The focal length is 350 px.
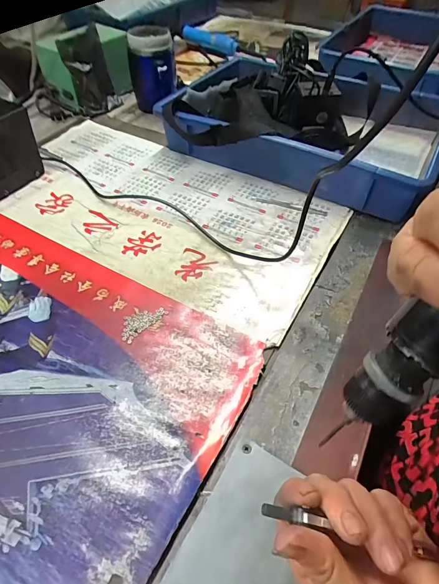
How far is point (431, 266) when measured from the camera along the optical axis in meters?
0.13

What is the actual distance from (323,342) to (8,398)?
316 mm

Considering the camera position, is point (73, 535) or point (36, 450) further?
point (36, 450)

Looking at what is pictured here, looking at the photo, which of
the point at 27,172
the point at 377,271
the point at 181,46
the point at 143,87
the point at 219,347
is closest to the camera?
the point at 219,347

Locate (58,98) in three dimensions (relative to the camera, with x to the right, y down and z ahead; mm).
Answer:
(-314, -378, 680)

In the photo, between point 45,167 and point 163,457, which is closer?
point 163,457

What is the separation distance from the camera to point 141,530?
0.860 ft

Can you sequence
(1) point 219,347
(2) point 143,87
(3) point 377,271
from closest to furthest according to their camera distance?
(1) point 219,347, (3) point 377,271, (2) point 143,87

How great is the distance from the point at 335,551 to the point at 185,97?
0.63 m

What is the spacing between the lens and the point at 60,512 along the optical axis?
0.27 m

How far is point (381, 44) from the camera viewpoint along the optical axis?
3.267 ft

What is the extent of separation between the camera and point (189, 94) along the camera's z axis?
0.59 metres

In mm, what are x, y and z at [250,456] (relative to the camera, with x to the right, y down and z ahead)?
(26, 137, 291)

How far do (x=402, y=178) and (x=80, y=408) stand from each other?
17.56 inches

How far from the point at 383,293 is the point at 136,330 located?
288mm

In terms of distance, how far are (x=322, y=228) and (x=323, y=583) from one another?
0.39 m

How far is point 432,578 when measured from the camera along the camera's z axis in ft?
0.62

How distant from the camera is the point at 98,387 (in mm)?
336

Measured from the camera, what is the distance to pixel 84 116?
0.66 metres

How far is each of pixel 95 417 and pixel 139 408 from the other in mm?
40

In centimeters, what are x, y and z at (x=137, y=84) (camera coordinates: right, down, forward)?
(-15.5, -39.1, 65.8)

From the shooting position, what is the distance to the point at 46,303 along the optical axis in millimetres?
400

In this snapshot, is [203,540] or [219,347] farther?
[219,347]
